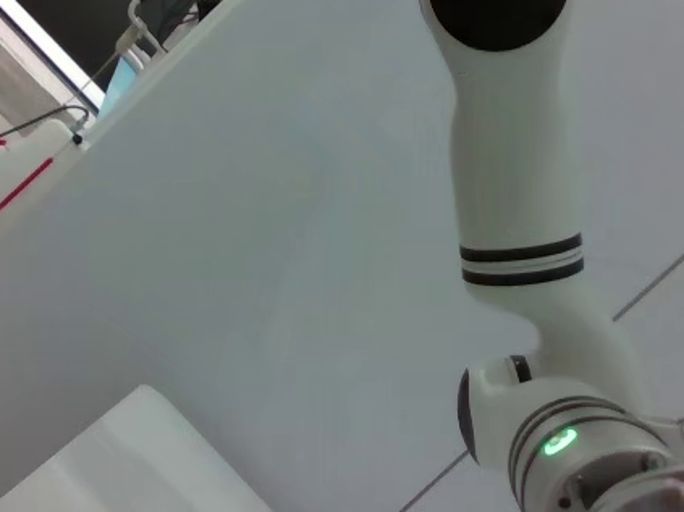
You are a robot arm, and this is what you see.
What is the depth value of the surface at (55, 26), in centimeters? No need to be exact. approximately 418 cm
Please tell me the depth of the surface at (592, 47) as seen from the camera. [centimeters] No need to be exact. approximately 74 cm
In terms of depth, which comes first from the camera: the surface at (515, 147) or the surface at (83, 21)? the surface at (515, 147)
